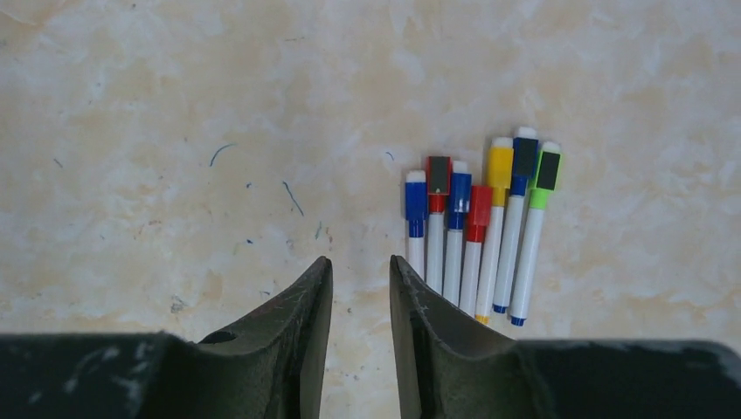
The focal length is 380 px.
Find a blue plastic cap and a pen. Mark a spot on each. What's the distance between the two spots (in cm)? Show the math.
Blue plastic cap: at (415, 192), depth ≈ 22.5 cm
Pen: at (549, 157), depth ≈ 22.3 cm
Gap across the image ≈ 8.2 cm
Depth gap = 22.5 − 22.3 = 0.2 cm
Distance = √(gap across the image² + depth gap²) = √(8.2² + 0.2²) = 8.2 cm
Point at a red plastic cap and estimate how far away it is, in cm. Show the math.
Location: (480, 214)
Edges: (475, 241), (483, 186)
Apparent size = √((483 − 475)² + (241 − 186)²) = 56 px
True size ≈ 3.3 cm
Depth = focal length × true size / apparent size = 380 × 3.3 / 56 = 22.4 cm
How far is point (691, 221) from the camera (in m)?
0.235
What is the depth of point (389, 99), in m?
0.236
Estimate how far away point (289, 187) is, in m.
0.237
